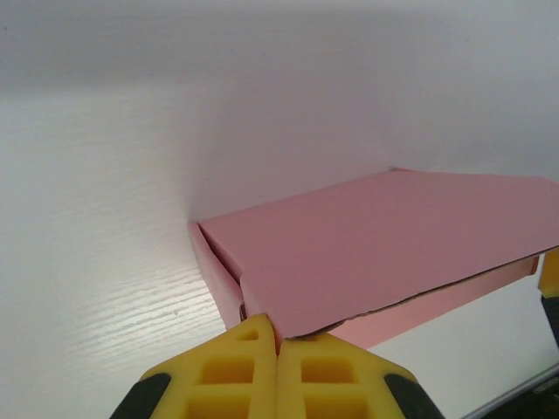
pixel (189, 214) camera range (mm) ... 202
pixel (258, 354) distance from lens (mm) ... 71
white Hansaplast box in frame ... Nope
